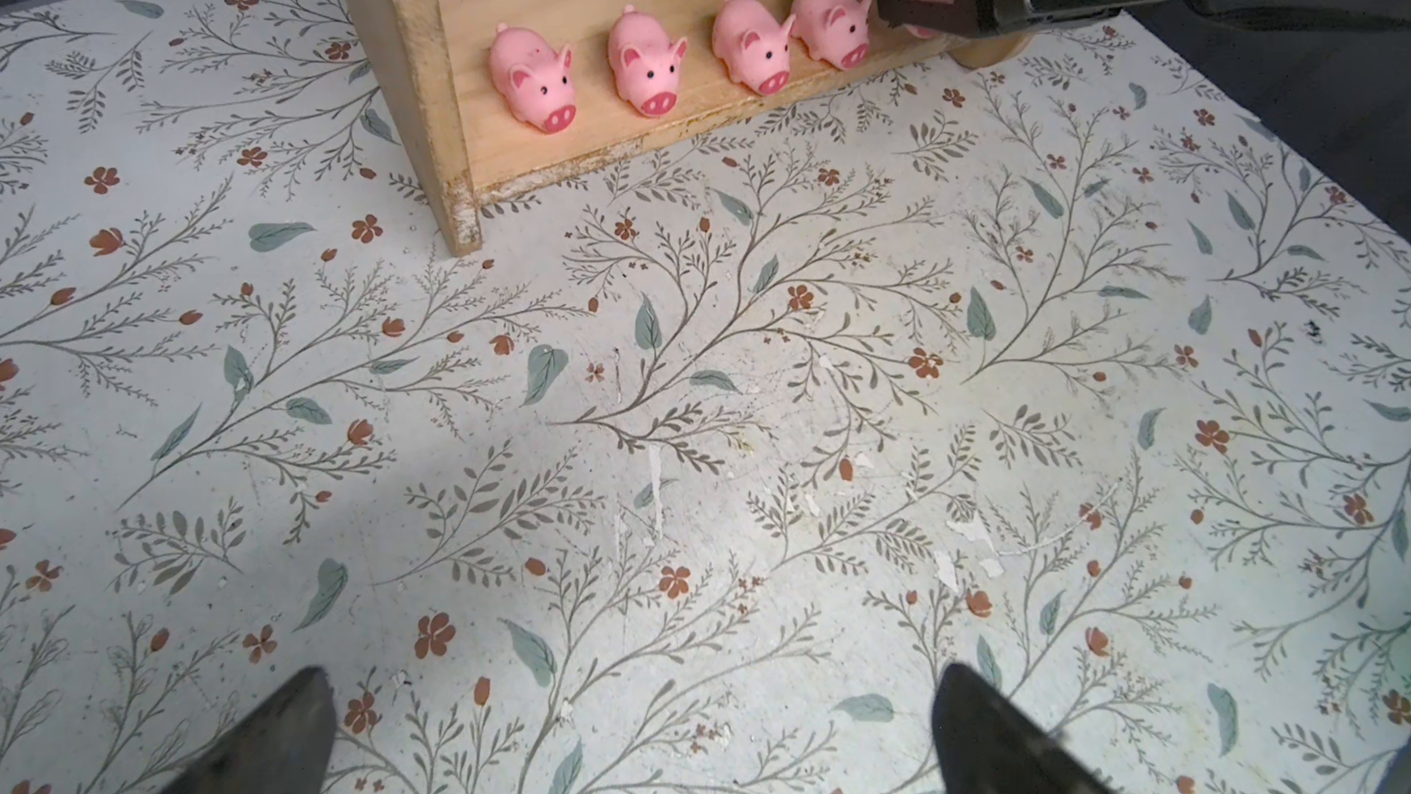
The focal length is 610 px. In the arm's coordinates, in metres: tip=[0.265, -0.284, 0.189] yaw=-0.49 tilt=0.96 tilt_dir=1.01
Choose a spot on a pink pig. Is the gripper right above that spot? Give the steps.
Pink pig: pixel (533, 73)
Going straight down, the gripper lands at: (587, 705)
Offset right in the picture ~ -0.033 m
Offset up in the picture ~ 0.228 m
Picture right, in the arm's axes = (cos(yaw), sin(yaw)) = (cos(-0.49), sin(-0.49)) = (0.882, -0.471)
Picture up, in the arm's axes = (-sin(yaw), cos(yaw)) = (0.471, 0.882)
Move = offset right * picture right + offset up * picture up = -0.033 * (0.882, -0.471) + 0.228 * (0.471, 0.882) = (0.078, 0.217) m
New position = tip + move = (0.265, -0.284) + (0.078, 0.217) = (0.343, -0.067) m
Length of the move = sqrt(0.078**2 + 0.217**2) = 0.231 m
Lined up (within 0.02 m)? 0.231 >= 0.02, so no
